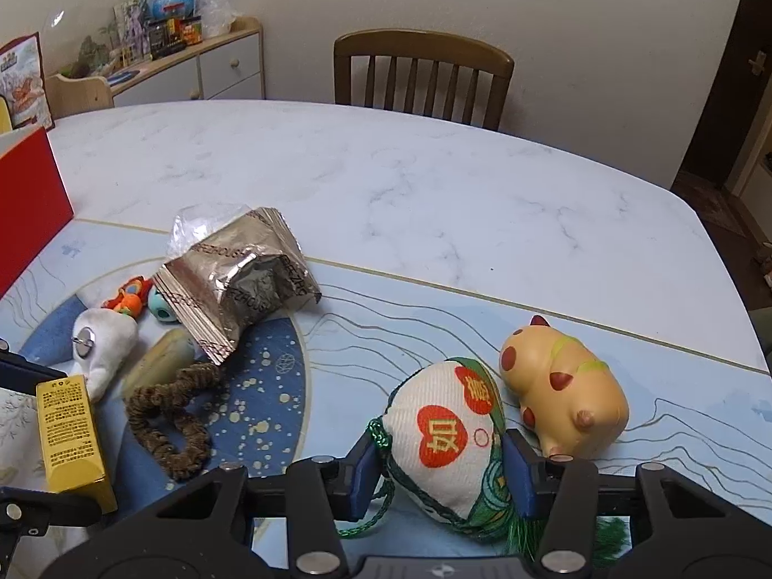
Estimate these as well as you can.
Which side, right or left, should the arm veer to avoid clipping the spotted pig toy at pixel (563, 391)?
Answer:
left
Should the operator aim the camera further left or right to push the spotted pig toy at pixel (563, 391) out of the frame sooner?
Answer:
left
